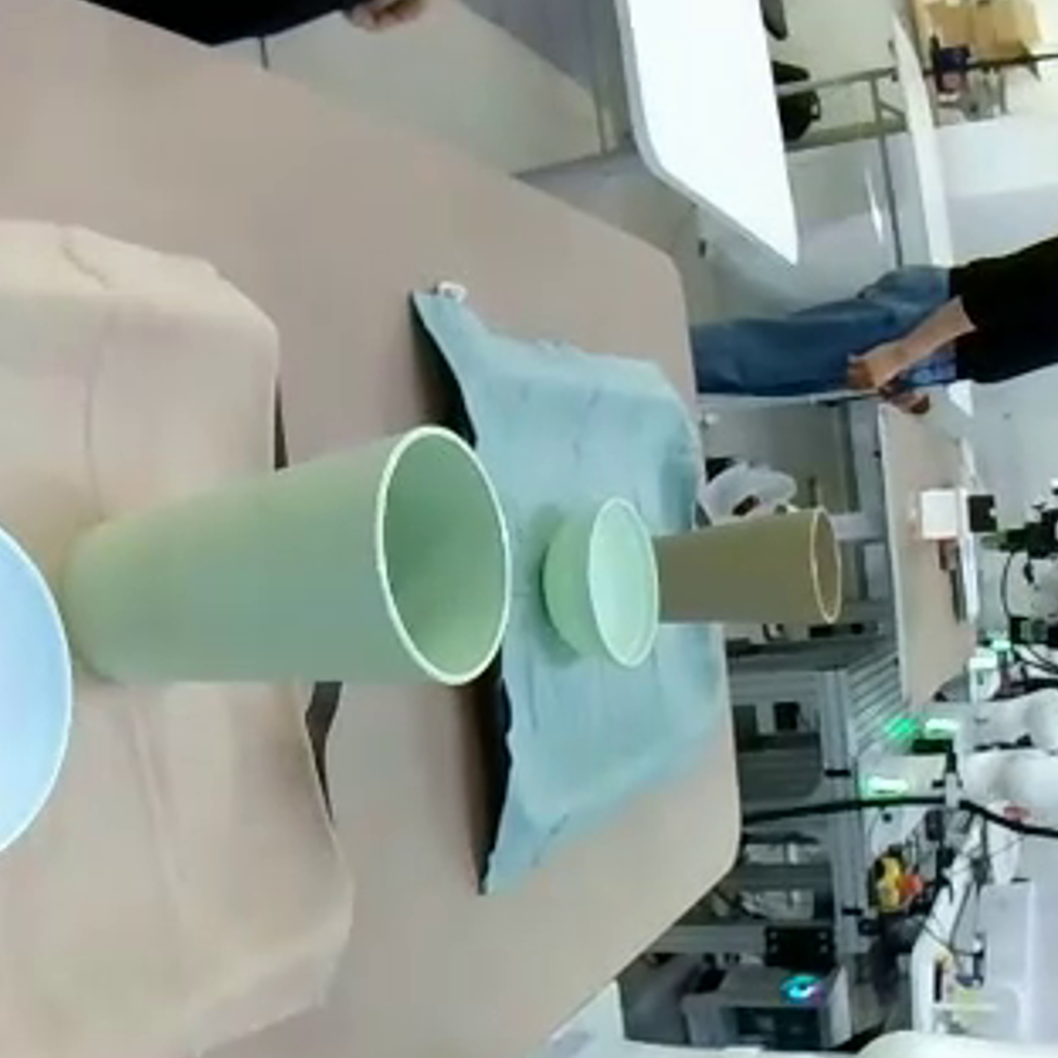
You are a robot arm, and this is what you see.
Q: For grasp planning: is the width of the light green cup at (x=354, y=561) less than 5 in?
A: yes
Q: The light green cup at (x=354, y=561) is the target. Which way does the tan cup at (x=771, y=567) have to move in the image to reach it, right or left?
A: left
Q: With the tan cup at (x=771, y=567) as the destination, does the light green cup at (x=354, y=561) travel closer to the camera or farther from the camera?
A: farther
